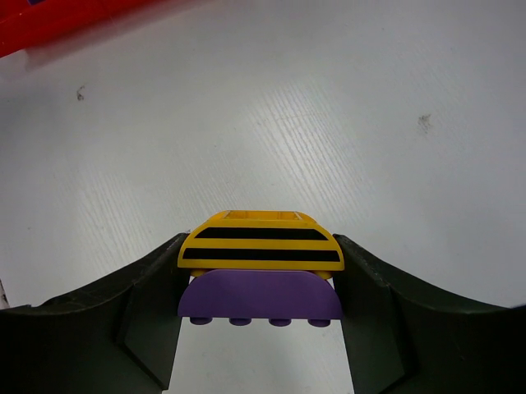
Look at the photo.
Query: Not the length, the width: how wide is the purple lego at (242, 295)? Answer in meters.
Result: Around 0.017 m across.
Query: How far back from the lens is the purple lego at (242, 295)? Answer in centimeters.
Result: I'd estimate 11.7 cm.
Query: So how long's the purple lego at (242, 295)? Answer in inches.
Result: It comes to about 2.3 in.
